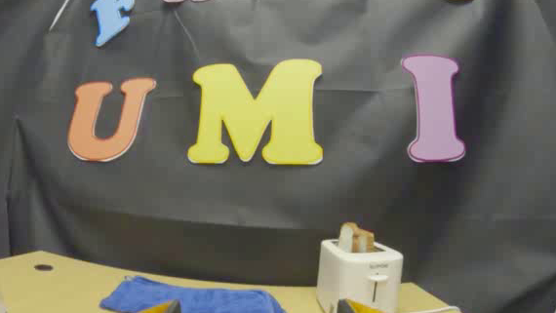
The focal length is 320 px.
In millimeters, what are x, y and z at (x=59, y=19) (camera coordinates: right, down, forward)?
(-989, -729, 1033)

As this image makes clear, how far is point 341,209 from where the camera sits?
0.719 meters

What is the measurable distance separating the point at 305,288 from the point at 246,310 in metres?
0.235

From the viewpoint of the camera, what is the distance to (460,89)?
66.3cm

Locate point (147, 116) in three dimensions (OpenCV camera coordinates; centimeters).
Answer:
(-38.4, -13.7, 85.6)

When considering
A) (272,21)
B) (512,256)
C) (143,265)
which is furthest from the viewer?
(272,21)

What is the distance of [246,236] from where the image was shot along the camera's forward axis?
2.436ft

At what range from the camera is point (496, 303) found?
575 millimetres

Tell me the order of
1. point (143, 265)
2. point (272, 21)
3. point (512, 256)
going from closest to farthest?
point (512, 256), point (143, 265), point (272, 21)

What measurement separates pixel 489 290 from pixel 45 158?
4.646ft

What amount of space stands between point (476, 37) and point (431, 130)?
0.354 metres

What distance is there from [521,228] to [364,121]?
1.726 ft

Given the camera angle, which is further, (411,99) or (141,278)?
(411,99)

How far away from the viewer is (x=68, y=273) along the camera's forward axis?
0.620 metres

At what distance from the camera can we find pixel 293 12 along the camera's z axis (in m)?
0.848

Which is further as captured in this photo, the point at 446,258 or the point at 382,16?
the point at 382,16

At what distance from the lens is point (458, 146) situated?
64.9cm

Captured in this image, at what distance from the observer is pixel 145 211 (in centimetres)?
78.3

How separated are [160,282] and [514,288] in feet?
2.971

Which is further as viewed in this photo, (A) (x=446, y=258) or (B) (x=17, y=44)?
(B) (x=17, y=44)

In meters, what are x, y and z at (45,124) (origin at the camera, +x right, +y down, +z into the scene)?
(-0.834, -0.141, 0.885)

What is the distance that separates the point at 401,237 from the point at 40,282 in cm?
89.2

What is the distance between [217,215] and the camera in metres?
0.762
